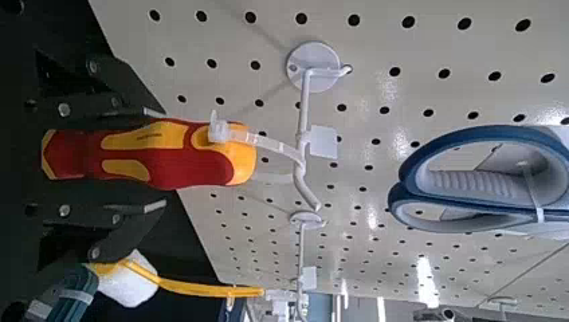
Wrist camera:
How much distance separates the camera from the spot at [505, 75]?
Answer:
Roughly 17.0 centimeters.
What's the z-distance of the spot at [427, 114] from the camera?
Answer:
Approximately 19.6 centimeters.
Would you say the spot at [220, 199] or the spot at [274, 128] is farther from the camera?
Answer:
The spot at [220, 199], it's more distant.
How far into the scene is the spot at [274, 213], counting from the camera?
Answer:
Maybe 30.5 centimeters.
